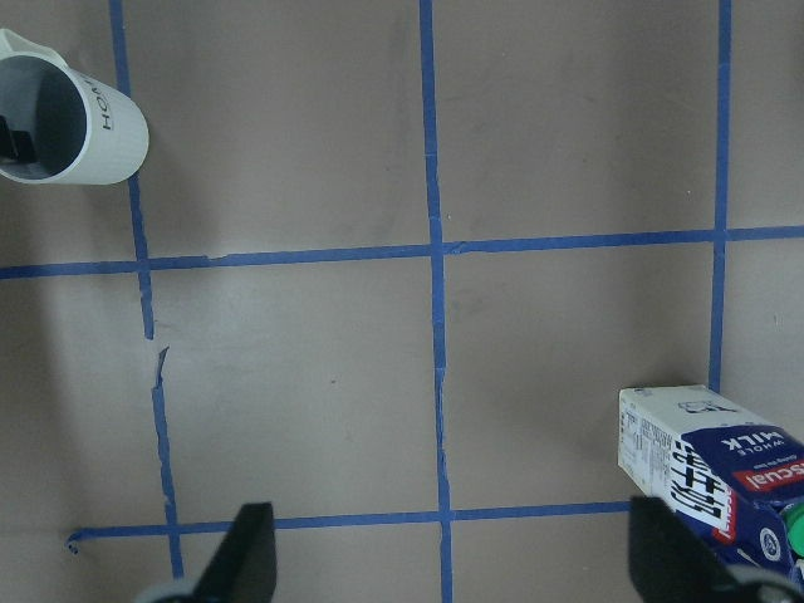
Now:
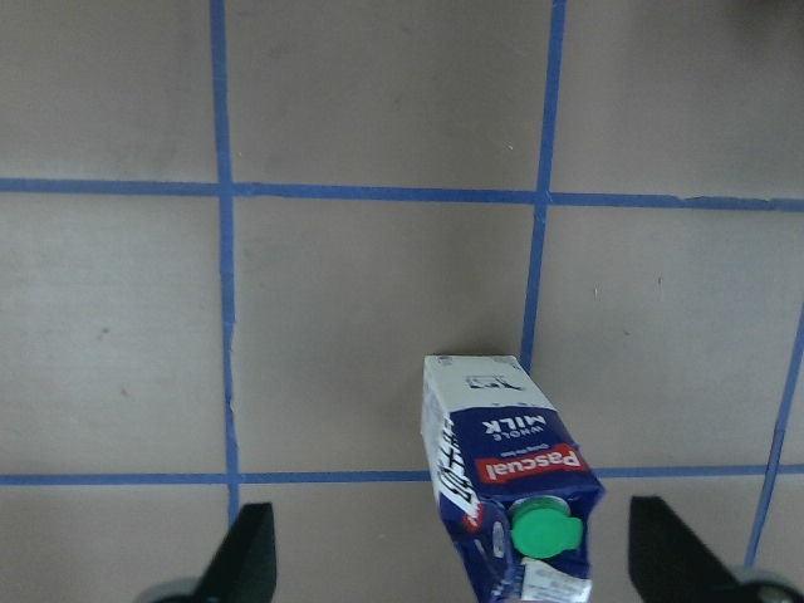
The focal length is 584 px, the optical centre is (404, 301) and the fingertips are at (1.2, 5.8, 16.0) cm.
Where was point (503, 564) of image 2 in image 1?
[785, 565]
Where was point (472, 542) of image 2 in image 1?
[734, 551]
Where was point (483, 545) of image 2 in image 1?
[747, 553]
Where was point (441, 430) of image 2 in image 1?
[671, 452]
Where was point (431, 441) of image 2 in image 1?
[651, 466]
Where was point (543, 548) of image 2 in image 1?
out of view
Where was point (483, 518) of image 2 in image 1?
[735, 529]
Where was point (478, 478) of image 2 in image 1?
[743, 487]
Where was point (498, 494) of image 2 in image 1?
[769, 500]
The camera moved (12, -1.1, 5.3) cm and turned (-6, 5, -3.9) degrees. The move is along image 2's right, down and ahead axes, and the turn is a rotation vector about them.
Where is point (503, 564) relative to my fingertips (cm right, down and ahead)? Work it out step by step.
In image 1: (785, 565)
Lens distortion: small
With the camera's turn undone = (785, 565) rotated by (6, -5, 3.9) degrees = (688, 505)
Disparity in x = 688 - 503 = 185 px
Pixels from centre = 688 - 404 = 284 px
Depth = (focal length · move right - pixels from centre · move ahead) / disparity = (584 · 12 - 284 · 5.3) / 185 = (7008 - 1505.2) / 185 = 5502.8 / 185 = 29.7 cm
Right of the camera = (x - centre x) · depth / focal length = (503 - 404) · 29.7 / 584 = 5.0 cm
Down from the camera = (y - centre y) · depth / focal length = (564 - 301) · 29.7 / 584 = 13.4 cm
Offset = (right, down, depth) - fingertips = (5.0, 13.4, 29.7) - (1.2, 5.8, 16.0) = (3.8, 7.6, 13.7) cm
Is that point where the fingertips would close? no
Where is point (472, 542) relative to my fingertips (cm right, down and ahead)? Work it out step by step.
In image 1: (734, 551)
Lens distortion: small
With the camera's turn undone = (734, 551) rotated by (6, -5, 3.9) degrees = (645, 491)
Disparity in x = 645 - 472 = 173 px
Pixels from centre = 645 - 404 = 241 px
Depth = (focal length · move right - pixels from centre · move ahead) / disparity = (584 · 12 - 241 · 5.3) / 173 = (7008 - 1277.3) / 173 = 5730.7 / 173 = 33.1 cm
Right of the camera = (x - centre x) · depth / focal length = (472 - 404) · 33.1 / 584 = 3.9 cm
Down from the camera = (y - centre y) · depth / focal length = (542 - 301) · 33.1 / 584 = 13.7 cm
Offset = (right, down, depth) - fingertips = (3.9, 13.7, 33.1) - (1.2, 5.8, 16.0) = (2.7, 7.9, 17.1) cm
Is that point where the fingertips would close? no
